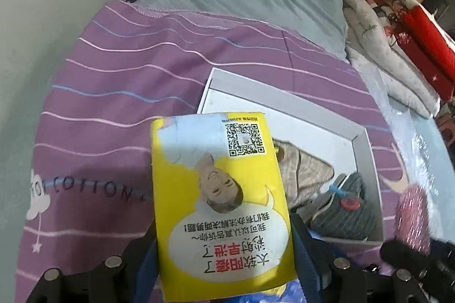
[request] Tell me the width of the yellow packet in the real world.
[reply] The true width of the yellow packet is 2.5 inches.
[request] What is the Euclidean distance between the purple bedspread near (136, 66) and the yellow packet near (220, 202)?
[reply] Straight-line distance, the purple bedspread near (136, 66) to the yellow packet near (220, 202): 8.9 inches.
